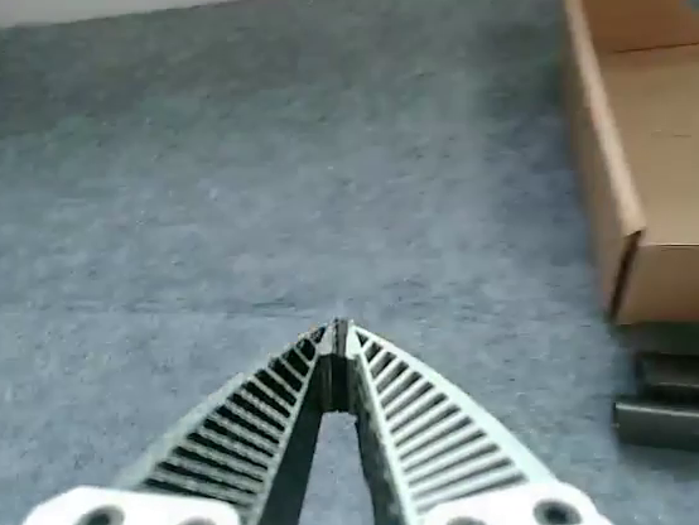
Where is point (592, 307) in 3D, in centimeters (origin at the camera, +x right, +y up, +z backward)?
(10.0, -1.8, -23.5)

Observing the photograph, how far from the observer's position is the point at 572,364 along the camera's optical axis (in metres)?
0.225

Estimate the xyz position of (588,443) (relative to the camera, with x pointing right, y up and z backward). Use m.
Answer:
(0.087, -0.066, -0.210)

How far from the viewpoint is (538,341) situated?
232 millimetres

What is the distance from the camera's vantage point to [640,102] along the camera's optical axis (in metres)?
0.291

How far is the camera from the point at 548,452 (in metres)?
0.212

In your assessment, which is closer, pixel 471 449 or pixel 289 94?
pixel 471 449

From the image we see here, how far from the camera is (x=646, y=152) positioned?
0.273 meters

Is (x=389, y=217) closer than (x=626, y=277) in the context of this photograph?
No

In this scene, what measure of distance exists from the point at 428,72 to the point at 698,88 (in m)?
0.141

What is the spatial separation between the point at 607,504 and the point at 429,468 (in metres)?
0.148

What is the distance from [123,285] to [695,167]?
0.927 ft

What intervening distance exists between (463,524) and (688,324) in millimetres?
197

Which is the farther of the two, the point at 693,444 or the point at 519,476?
the point at 693,444

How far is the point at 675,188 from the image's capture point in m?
0.259

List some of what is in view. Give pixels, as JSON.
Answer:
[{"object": "box", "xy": [608, 189]}]

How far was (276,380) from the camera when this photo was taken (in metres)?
0.107

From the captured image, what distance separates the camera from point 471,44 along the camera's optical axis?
337mm
